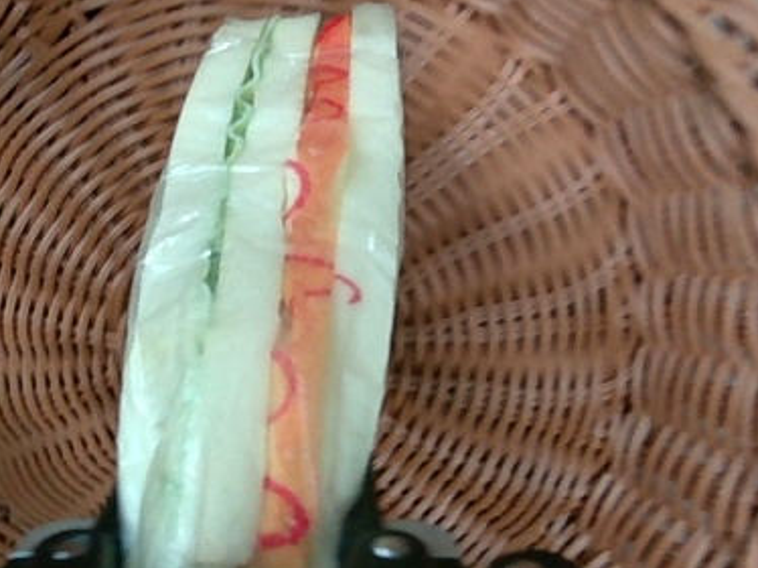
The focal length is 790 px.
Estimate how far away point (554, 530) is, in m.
0.233
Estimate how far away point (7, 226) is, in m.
0.238
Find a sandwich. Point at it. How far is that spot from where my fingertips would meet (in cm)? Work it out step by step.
Where the fingertips would meet: at (255, 483), depth ≈ 16.3 cm
Sandwich: at (266, 364), depth ≈ 14.5 cm
Ahead = object depth - fingertip depth = 14.5 - 16.3 = -1.8 cm
Right of the fingertips ≈ 0.3 cm
Down from the fingertips ≈ -2.8 cm
Total distance = sqrt(ahead^2 + right^2 + down^2) = sqrt((-1.8)^2 + 0.3^2 + (-2.8)^2) = 3.3 cm
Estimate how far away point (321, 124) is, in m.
0.174
